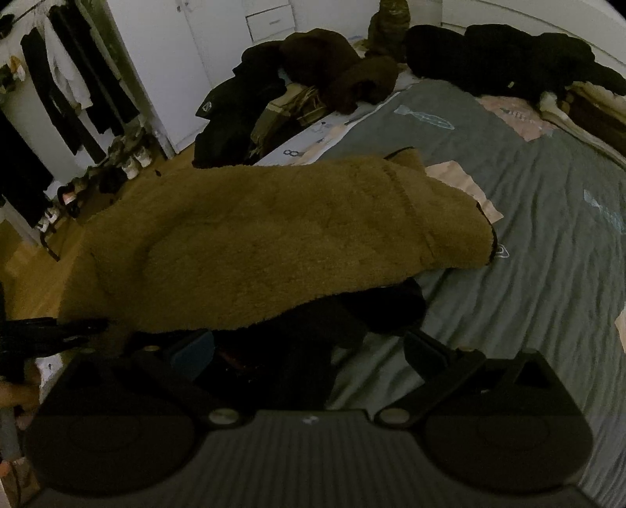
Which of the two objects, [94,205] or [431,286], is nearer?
[431,286]

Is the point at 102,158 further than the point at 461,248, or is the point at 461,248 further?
the point at 102,158

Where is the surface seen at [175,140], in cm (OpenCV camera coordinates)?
(-82.3, -75.0, 154.7)

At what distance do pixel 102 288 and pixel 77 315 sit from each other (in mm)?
42

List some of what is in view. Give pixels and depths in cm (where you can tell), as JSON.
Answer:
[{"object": "grey bedspread", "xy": [528, 235], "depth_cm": 41.2}, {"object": "tan fleece jacket", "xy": [274, 242], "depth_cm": 26.1}, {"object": "clothes rack", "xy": [67, 86]}]

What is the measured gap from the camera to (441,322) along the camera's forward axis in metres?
0.365

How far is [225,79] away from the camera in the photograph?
149.9cm

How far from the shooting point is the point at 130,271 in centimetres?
24.0

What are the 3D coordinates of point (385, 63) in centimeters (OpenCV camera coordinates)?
(23.5, -60.9, 71.5)

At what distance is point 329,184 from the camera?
325 mm

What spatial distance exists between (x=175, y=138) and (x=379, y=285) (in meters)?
1.715

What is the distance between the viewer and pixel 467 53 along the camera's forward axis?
654 mm

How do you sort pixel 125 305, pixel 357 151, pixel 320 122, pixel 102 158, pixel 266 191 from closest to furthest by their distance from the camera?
pixel 125 305 < pixel 266 191 < pixel 357 151 < pixel 320 122 < pixel 102 158

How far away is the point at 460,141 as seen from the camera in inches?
22.71

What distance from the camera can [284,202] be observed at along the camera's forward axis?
1.022 ft

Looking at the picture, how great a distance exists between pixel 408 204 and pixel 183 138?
1694 mm

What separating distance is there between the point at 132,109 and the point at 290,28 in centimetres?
120.9

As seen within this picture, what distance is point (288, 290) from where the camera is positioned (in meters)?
0.249
